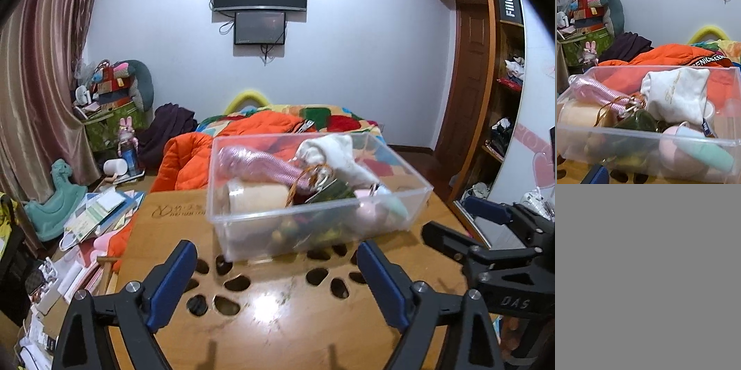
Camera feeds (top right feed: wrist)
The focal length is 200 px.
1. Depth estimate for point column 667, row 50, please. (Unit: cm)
~47.0 cm
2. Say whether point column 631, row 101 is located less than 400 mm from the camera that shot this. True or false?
true
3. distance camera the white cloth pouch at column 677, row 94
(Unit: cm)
~23.9 cm
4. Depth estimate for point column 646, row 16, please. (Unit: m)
~1.842 m
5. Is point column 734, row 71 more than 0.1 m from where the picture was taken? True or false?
true
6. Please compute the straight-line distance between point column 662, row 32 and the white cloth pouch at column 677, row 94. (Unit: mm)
~1723 mm
